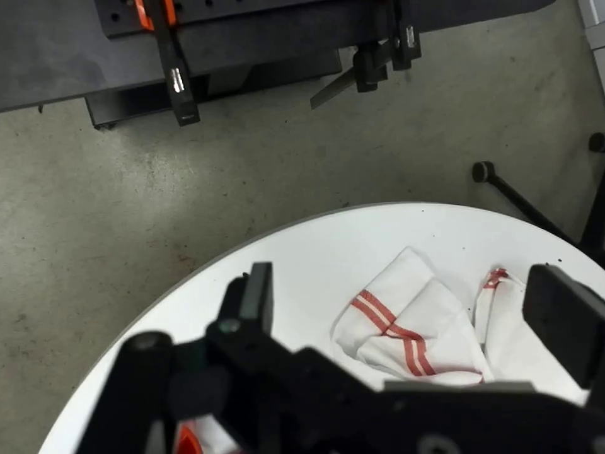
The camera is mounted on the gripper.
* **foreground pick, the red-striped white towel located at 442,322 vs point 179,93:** point 179,93
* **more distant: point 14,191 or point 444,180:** point 444,180
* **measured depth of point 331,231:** 0.508 m
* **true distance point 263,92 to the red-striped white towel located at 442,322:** 0.876 m
